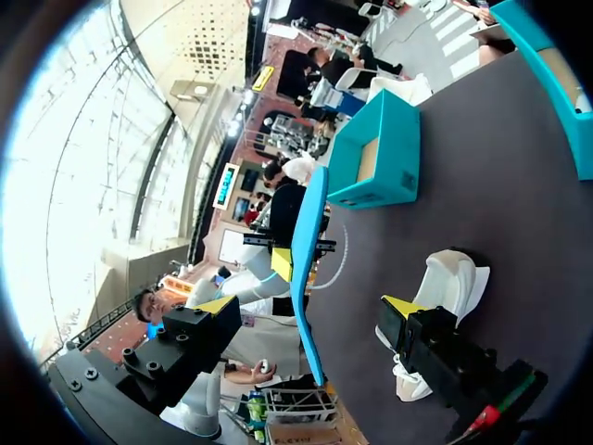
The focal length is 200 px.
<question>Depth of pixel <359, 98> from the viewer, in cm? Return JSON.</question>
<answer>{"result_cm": 260.3}</answer>
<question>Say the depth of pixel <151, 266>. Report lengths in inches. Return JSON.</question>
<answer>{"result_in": 174.7}</answer>
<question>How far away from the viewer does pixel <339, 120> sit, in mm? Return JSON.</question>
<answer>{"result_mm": 3882}</answer>
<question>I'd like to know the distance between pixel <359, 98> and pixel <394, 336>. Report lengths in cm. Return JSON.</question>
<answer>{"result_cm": 341.0}</answer>
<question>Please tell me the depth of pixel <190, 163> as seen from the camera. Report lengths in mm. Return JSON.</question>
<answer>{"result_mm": 5656}</answer>
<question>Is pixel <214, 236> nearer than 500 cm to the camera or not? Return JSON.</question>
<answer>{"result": false}</answer>
